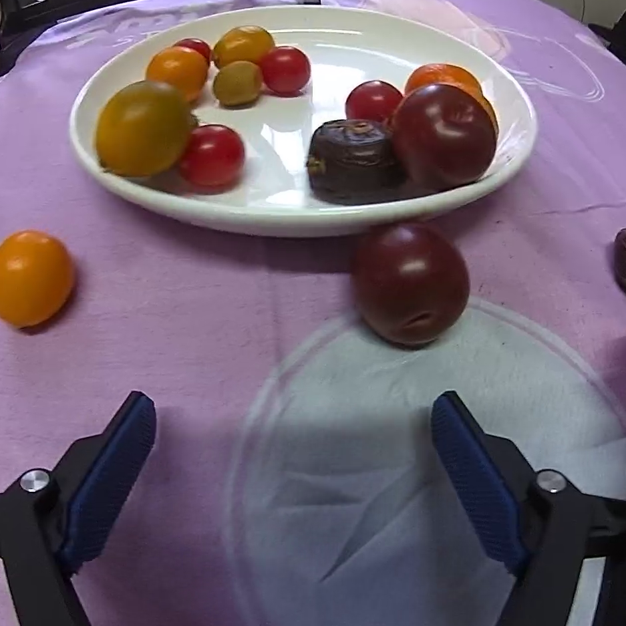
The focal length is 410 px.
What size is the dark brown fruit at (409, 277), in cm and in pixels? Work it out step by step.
Real size ~ 4.1 cm
Edge pixels: (400, 224), (422, 345)
Apparent size = sqrt((422 - 400)**2 + (345 - 224)**2) = 123 px
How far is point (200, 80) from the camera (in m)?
0.21
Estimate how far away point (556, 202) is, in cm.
18.8
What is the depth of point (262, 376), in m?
0.14
